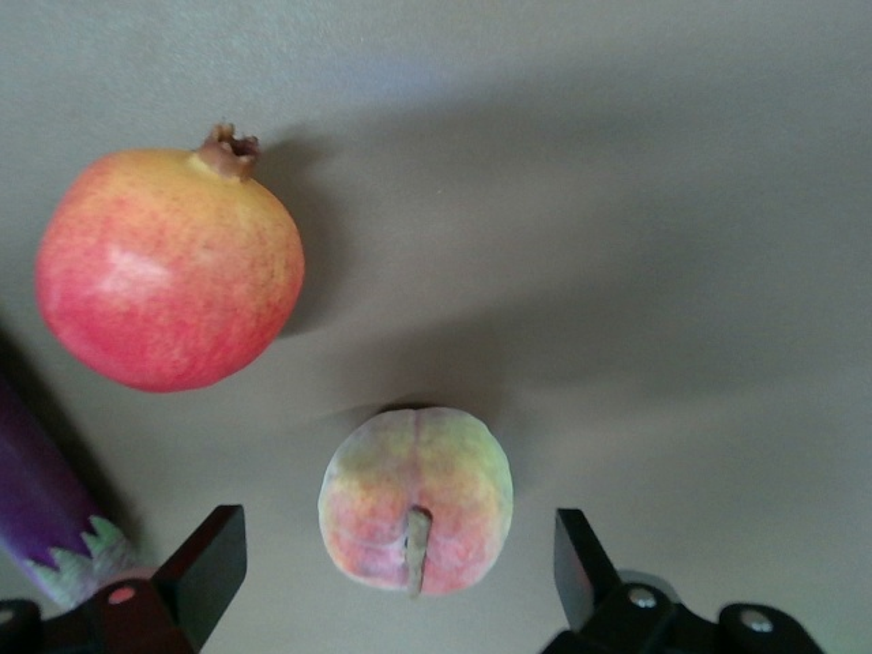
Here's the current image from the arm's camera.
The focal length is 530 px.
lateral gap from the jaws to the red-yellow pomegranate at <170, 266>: 6.0 centimeters to the left.
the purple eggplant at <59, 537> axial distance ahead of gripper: 6.3 centimeters.
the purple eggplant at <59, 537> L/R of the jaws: Left.
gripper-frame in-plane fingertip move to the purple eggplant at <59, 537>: 15.6 centimeters to the left / 3.9 centimeters down.
